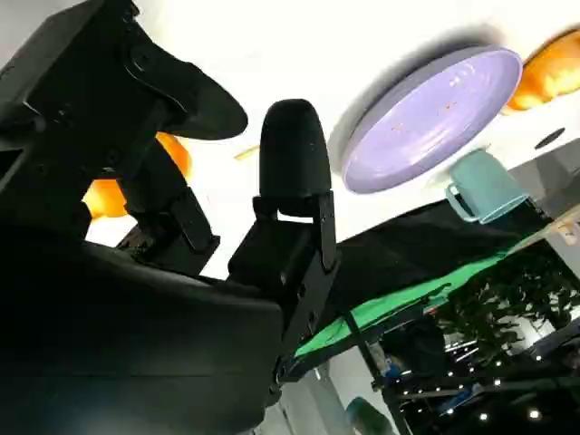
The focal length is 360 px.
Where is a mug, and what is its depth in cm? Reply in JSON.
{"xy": [484, 183], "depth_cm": 52.2}
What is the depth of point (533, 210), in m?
1.128
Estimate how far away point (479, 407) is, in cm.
522.1
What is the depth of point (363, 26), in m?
0.233
